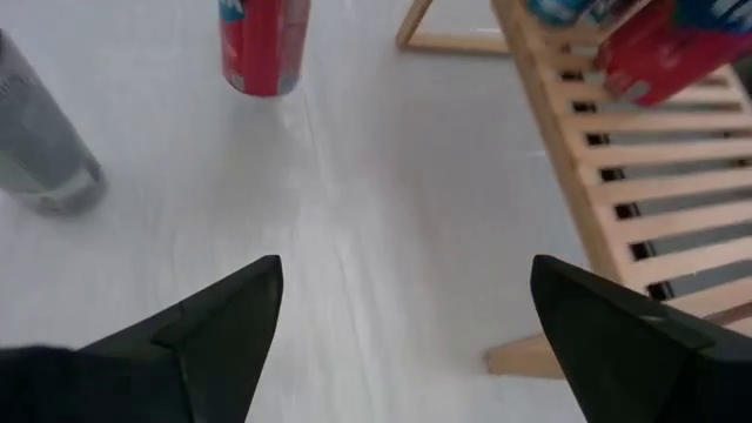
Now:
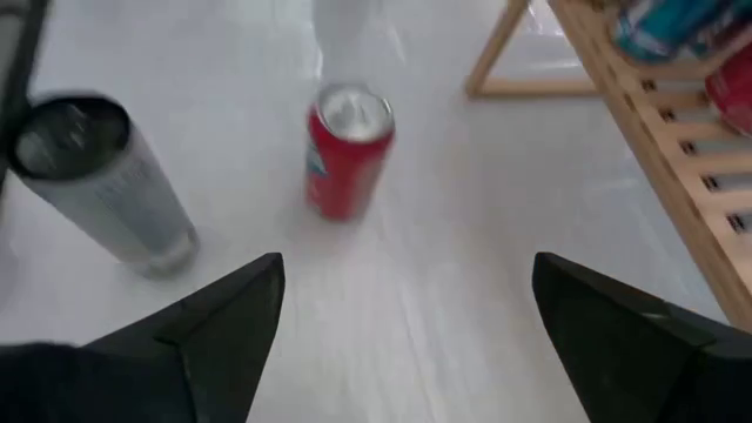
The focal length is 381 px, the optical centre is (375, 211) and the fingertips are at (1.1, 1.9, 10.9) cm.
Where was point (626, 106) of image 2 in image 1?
[530, 65]
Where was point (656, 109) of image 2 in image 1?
[555, 72]
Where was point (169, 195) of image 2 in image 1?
[58, 120]
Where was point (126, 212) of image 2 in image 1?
[5, 138]
